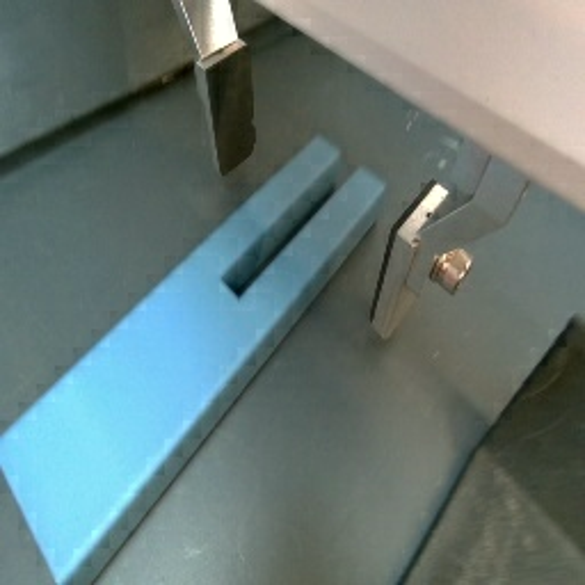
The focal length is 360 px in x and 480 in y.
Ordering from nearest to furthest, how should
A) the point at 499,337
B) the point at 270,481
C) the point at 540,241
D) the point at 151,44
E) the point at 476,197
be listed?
1. the point at 476,197
2. the point at 270,481
3. the point at 499,337
4. the point at 540,241
5. the point at 151,44

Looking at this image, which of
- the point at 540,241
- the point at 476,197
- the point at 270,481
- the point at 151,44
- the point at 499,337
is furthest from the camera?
the point at 151,44

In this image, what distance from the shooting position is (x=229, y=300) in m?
0.126

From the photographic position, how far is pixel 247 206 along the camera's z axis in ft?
0.480

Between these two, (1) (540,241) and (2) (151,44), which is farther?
(2) (151,44)

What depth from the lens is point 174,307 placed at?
124 mm

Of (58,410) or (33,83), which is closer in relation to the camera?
(58,410)

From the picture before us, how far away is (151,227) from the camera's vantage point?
0.526ft

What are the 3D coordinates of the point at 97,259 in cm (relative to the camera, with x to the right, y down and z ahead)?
(-8.1, -1.1, 15.1)

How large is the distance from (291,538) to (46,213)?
14.9 cm

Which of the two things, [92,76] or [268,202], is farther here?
[92,76]

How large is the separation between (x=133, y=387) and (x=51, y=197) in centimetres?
10.1

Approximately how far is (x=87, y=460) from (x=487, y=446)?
0.398 ft

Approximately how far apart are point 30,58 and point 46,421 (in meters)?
0.140

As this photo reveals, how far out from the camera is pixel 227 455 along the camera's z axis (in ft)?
0.384

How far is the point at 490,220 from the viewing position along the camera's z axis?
92 millimetres

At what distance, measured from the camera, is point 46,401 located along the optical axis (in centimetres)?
10.7

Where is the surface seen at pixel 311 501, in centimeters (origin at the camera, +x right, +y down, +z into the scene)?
(0.8, 4.9, 11.2)

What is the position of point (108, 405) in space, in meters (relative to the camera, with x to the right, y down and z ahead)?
(-0.054, 0.026, 0.107)

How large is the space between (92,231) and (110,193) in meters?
0.019

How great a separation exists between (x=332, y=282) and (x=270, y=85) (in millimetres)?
114

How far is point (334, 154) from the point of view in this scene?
0.535 ft

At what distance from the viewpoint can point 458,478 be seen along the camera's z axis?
4.57 inches
